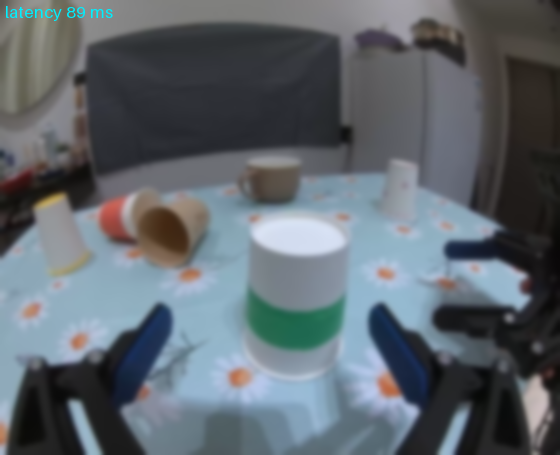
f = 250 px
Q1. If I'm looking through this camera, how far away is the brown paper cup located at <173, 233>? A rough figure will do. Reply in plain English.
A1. The camera sees the brown paper cup located at <173, 233> at a depth of 11 inches.

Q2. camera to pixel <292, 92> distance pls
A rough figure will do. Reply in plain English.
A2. The estimated depth of pixel <292, 92> from the camera is 38 inches.

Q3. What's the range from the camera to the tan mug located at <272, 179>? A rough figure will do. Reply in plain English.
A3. The camera is separated from the tan mug located at <272, 179> by 16 inches.

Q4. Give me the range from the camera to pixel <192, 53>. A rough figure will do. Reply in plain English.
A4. In camera coordinates, pixel <192, 53> has a depth of 30 inches.

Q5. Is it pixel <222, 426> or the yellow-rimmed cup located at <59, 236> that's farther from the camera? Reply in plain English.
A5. Of pixel <222, 426> and the yellow-rimmed cup located at <59, 236>, the one sitting further away is the yellow-rimmed cup located at <59, 236>.

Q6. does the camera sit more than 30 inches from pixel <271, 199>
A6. no

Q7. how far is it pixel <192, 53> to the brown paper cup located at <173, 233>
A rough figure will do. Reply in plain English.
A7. The estimated distance from the brown paper cup located at <173, 233> to pixel <192, 53> is 35 inches.

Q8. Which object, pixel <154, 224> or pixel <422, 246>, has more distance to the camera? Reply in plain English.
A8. Given pixel <154, 224> and pixel <422, 246>, the farther one from the lens is pixel <422, 246>.

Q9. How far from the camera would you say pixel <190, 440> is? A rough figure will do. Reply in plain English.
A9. Along the camera's viewing axis, pixel <190, 440> is 4 inches out.

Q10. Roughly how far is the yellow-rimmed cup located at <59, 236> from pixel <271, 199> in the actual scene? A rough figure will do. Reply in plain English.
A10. The yellow-rimmed cup located at <59, 236> and pixel <271, 199> are 13 inches apart.

